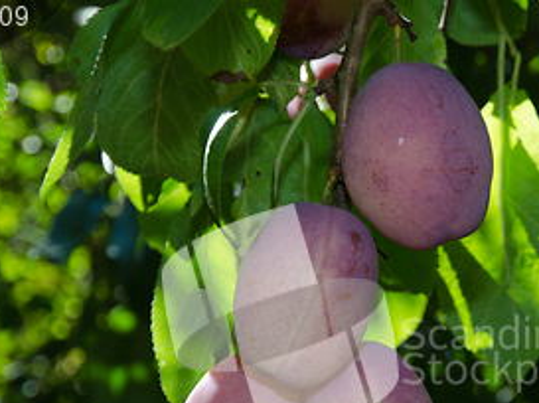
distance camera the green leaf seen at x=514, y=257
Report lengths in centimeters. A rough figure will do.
35 cm
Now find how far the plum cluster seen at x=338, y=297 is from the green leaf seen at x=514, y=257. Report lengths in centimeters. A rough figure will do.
9 cm
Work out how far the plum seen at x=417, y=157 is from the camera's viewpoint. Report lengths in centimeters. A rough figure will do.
30 cm
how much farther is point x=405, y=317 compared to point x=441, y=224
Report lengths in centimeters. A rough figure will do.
7 cm
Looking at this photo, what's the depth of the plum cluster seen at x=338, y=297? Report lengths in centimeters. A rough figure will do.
28 cm
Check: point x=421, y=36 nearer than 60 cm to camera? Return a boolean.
true
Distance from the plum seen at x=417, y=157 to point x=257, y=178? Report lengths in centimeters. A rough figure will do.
6 cm
